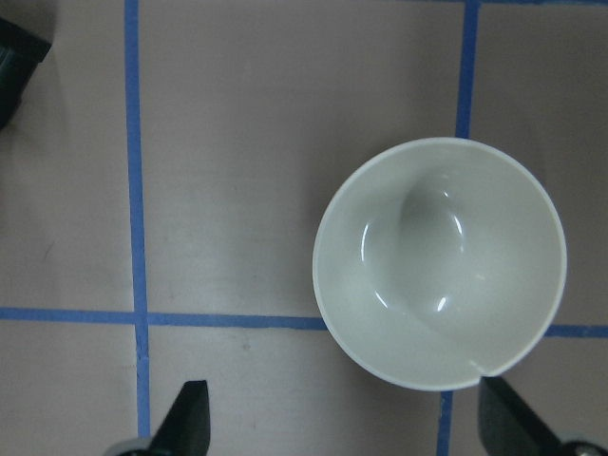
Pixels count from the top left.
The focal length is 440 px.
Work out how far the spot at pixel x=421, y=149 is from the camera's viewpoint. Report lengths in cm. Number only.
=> 27.5
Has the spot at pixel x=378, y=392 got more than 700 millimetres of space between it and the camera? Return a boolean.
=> False
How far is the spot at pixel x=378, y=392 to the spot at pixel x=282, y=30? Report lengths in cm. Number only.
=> 29.2
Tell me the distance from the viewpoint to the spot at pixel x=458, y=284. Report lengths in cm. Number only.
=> 34.1
